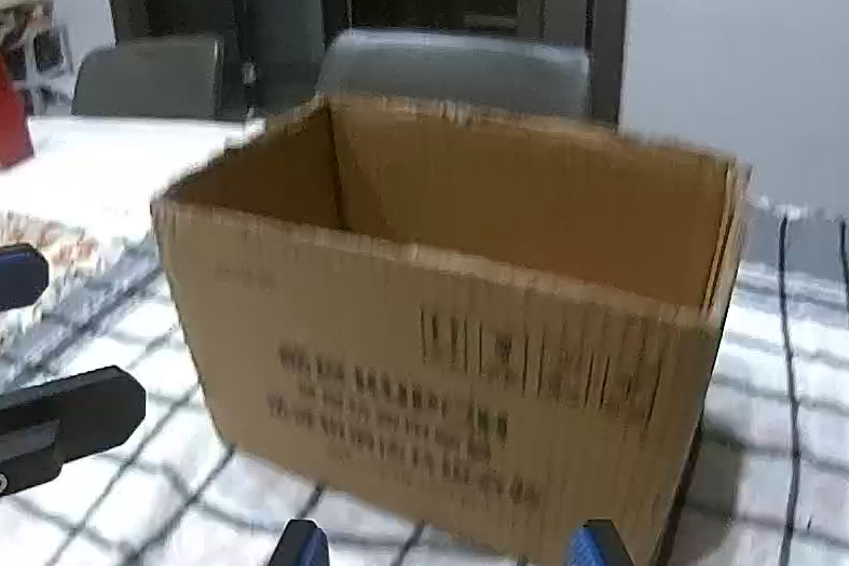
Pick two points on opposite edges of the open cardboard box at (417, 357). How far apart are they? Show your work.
Actual size ≈ 21.0 cm
Opposite edges: (382, 509), (477, 106)
Size in the image = √((477 - 382)² + (509 - 106)²) = 414 px
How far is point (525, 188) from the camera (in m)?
0.341
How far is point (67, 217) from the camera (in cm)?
63.3
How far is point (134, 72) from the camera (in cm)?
91.1
